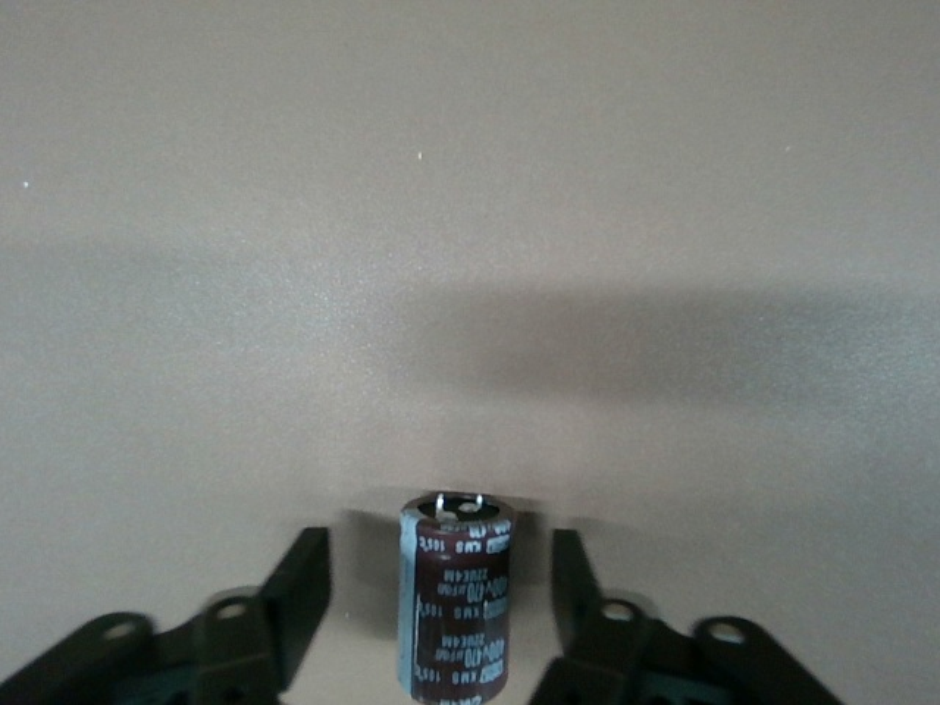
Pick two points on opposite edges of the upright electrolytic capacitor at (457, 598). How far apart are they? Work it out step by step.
Real span: about 2.8 cm
Endpoints: (398, 597), (508, 599)
Span in the image = sqrt((508 - 398)^2 + (599 - 597)^2) = 110 px
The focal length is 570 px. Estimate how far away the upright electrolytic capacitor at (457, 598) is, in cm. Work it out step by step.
Distance = focal length * real span / span in the image = 570 * 2.8 / 110 = 14.5 cm
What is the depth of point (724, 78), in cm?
15.0
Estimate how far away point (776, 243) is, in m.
0.150
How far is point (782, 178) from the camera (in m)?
0.149
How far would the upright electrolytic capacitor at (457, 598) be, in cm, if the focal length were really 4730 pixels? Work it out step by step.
Distance = focal length * real span / span in the image = 4730 * 2.8 / 110 = 120.4 cm
